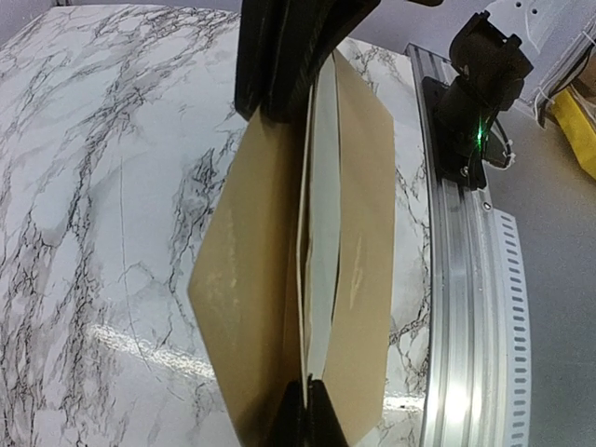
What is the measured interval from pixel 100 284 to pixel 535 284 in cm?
41.7

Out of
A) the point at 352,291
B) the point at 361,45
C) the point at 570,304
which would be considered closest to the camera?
the point at 352,291

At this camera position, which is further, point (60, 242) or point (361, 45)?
point (361, 45)

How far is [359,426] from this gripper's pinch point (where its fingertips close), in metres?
0.12

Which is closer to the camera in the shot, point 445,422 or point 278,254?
point 278,254

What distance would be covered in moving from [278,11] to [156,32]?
417 millimetres

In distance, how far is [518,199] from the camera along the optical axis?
0.34 m

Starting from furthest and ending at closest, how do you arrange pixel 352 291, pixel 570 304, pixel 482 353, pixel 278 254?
1. pixel 570 304
2. pixel 482 353
3. pixel 352 291
4. pixel 278 254

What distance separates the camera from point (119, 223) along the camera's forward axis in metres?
0.22

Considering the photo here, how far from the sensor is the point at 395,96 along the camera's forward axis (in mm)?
370

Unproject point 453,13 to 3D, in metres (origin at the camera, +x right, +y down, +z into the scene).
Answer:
(0.255, -0.369, 0.409)

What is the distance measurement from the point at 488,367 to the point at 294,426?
0.796 ft

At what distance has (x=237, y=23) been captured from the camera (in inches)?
15.49

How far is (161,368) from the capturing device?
182mm

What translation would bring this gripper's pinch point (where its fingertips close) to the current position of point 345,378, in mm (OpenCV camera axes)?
(21, 25, 59)

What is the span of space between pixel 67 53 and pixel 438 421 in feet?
1.99

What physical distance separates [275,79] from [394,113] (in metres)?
0.32

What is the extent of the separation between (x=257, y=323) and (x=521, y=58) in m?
0.34

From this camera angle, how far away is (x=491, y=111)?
0.29 metres

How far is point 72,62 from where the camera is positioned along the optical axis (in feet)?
0.99

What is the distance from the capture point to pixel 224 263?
7.1 cm

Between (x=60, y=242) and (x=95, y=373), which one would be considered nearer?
(x=95, y=373)

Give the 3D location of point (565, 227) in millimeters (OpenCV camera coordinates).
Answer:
(373, -3, 342)

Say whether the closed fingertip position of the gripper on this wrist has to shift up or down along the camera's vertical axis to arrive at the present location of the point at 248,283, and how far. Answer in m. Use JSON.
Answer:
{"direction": "up", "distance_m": 0.040}

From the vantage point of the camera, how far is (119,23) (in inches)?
14.11

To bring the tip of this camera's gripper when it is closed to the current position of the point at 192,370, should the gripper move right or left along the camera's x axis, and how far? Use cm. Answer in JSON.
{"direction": "left", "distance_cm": 7.5}

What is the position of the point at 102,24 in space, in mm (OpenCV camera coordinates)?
(-318, -325, 354)
